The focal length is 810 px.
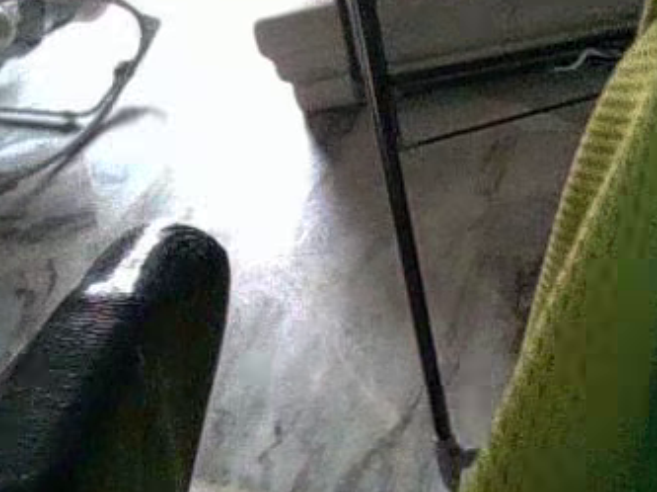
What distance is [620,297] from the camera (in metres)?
0.07

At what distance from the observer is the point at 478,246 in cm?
101.3

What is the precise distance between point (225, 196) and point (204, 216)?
0.05 meters

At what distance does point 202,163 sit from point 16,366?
1222 millimetres

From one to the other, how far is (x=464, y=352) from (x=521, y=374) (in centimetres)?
84.9

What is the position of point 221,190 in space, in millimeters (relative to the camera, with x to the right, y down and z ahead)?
(-156, -82, 1210)

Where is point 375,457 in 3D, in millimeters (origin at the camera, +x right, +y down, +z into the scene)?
(50, 220, 841)

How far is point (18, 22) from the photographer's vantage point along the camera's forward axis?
1312 mm

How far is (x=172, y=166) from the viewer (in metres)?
1.28

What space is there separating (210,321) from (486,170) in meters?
1.06

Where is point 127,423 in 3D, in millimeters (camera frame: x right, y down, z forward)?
(-16, 15, 68)

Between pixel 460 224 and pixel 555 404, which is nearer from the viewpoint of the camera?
pixel 555 404

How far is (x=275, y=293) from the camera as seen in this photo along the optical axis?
103.1 centimetres

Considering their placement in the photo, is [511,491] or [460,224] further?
[460,224]

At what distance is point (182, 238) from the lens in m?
0.10

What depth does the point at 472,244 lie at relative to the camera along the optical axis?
1019 millimetres

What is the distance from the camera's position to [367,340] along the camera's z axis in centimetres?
94.7

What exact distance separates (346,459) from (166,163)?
62.9 cm

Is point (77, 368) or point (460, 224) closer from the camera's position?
point (77, 368)

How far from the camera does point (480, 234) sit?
1027mm

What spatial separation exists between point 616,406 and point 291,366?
88.7 centimetres
